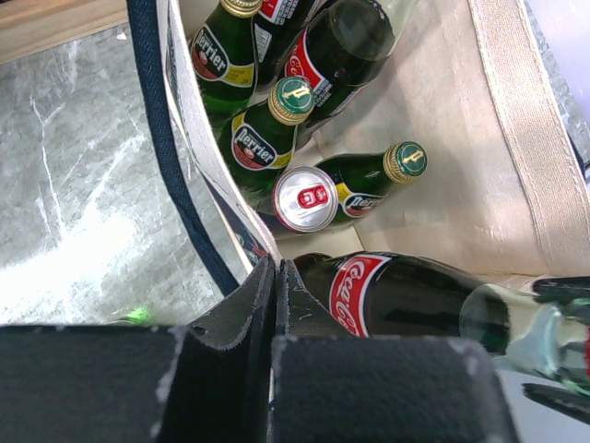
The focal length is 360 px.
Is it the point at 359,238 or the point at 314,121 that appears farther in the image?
the point at 359,238

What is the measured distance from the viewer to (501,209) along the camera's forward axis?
23.1 centimetres

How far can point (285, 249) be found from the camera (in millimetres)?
395

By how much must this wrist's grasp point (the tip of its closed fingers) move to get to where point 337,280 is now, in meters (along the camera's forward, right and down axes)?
(0.062, 0.032, 0.015)

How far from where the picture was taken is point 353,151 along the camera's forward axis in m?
0.380

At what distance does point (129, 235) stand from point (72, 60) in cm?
18.5

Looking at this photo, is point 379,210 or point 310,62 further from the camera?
point 379,210

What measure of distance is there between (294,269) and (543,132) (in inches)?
6.84

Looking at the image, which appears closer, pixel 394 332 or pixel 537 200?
pixel 394 332

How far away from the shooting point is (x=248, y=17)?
23.7 cm

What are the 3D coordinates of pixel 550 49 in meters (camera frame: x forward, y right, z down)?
(0.586, 0.422, -0.286)

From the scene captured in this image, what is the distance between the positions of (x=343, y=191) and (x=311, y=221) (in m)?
0.046

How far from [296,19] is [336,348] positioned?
31.3 cm

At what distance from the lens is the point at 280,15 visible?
28.3cm

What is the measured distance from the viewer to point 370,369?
0.104 feet

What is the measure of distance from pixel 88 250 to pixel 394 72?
320 mm

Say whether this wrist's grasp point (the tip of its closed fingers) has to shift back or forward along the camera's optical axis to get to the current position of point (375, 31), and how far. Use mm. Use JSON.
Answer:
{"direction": "forward", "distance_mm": 67}

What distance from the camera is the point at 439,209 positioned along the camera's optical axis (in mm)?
285

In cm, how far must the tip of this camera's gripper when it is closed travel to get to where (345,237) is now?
28.3

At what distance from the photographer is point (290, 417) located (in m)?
0.029

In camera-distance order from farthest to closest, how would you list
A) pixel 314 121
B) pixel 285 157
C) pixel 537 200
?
pixel 314 121 > pixel 285 157 > pixel 537 200

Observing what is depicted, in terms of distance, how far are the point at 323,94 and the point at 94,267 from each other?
26.6 centimetres

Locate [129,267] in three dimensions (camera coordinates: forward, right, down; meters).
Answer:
(0.355, -0.162, 0.043)

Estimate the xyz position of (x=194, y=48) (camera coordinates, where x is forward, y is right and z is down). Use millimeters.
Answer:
(287, -80, -140)

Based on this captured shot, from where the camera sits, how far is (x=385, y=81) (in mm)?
299

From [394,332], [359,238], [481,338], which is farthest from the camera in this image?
[359,238]

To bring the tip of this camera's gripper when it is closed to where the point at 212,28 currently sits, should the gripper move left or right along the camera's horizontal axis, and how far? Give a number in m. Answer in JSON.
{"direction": "left", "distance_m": 0.053}
